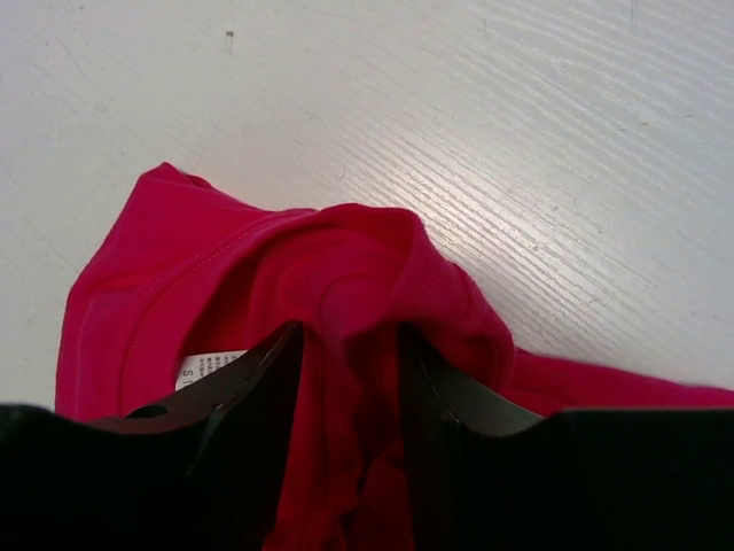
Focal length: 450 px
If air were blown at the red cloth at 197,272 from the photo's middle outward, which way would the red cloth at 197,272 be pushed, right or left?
left
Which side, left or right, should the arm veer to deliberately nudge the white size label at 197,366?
left
